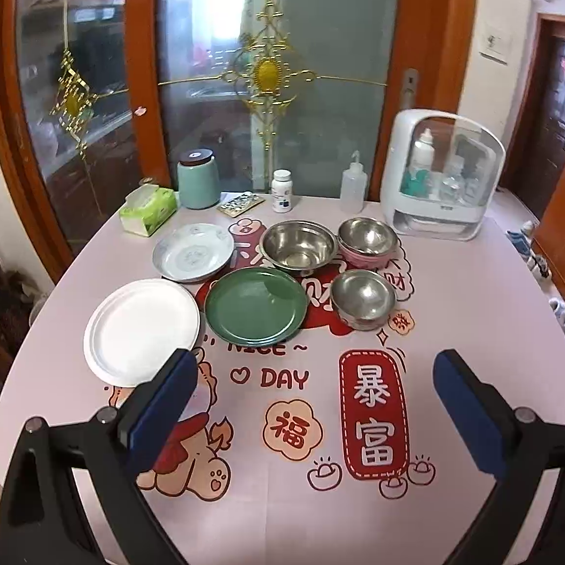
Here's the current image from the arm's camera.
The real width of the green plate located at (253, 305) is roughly 7.0 inches.
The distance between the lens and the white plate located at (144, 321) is 18.4 inches.
